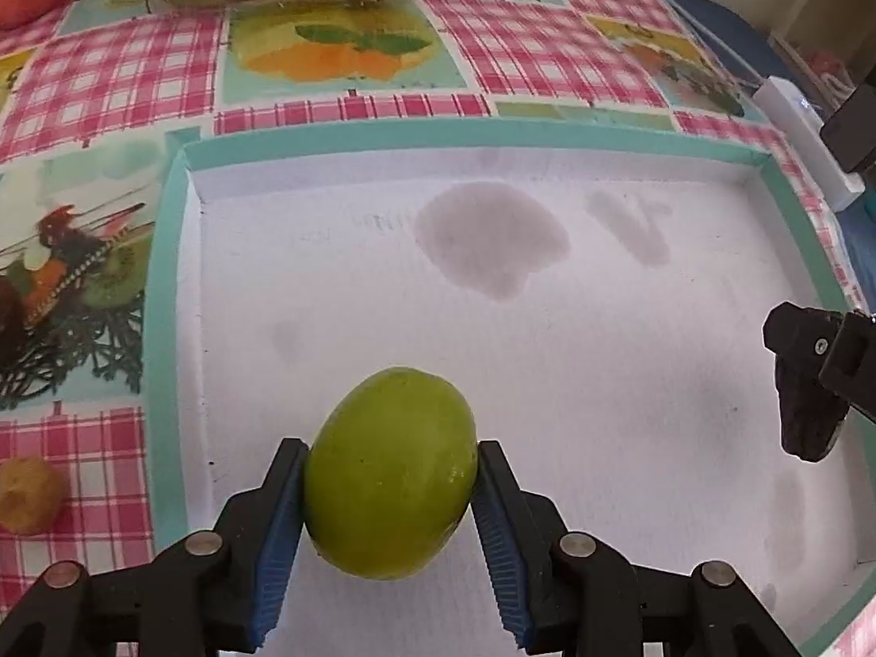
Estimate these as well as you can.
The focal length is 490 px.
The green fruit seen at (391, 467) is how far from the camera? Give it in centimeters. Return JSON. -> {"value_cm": 9}
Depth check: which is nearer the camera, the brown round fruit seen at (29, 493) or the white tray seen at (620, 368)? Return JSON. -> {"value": "brown round fruit"}
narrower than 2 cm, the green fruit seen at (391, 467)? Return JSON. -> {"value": false}
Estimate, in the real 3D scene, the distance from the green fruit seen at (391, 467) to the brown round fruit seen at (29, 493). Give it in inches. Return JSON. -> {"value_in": 4}
